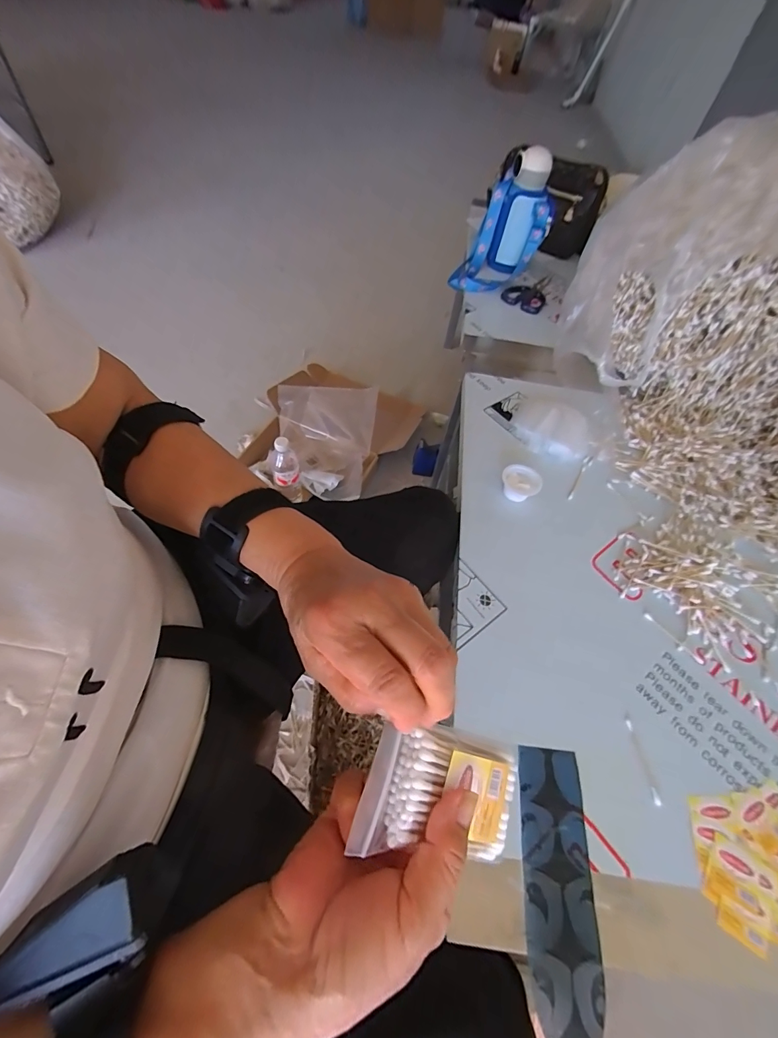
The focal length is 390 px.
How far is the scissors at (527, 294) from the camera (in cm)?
88.6
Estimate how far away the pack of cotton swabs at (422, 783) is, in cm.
20.7
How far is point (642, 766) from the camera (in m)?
0.39
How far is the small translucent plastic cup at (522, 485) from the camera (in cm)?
56.1
